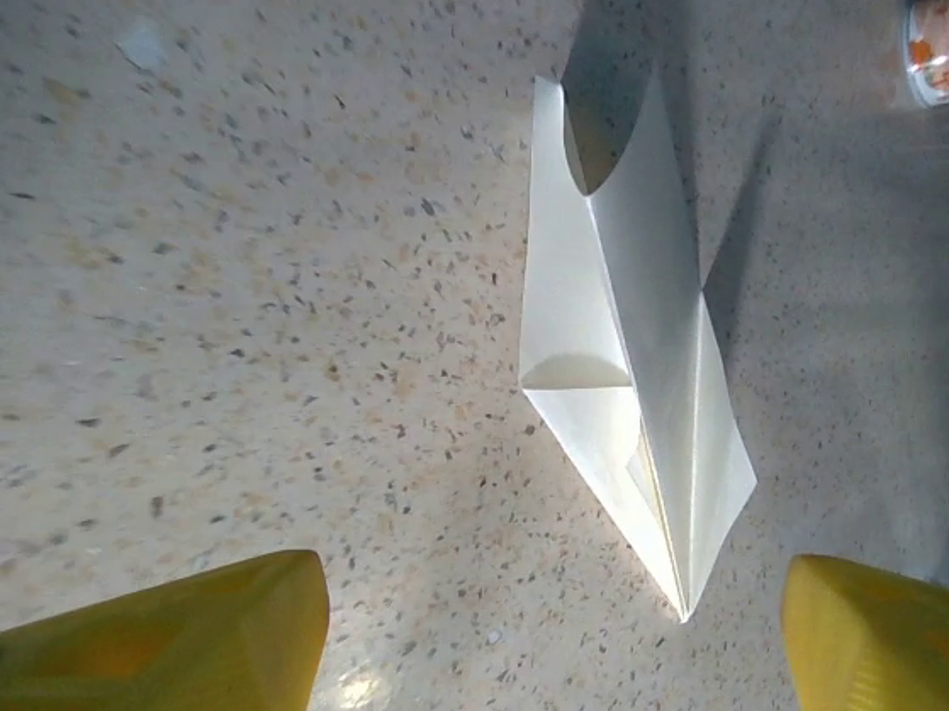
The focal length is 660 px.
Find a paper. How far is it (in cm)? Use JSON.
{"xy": [620, 355], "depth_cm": 23.6}
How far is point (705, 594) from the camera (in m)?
0.275
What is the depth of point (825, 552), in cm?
35.2
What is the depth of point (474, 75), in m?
0.191
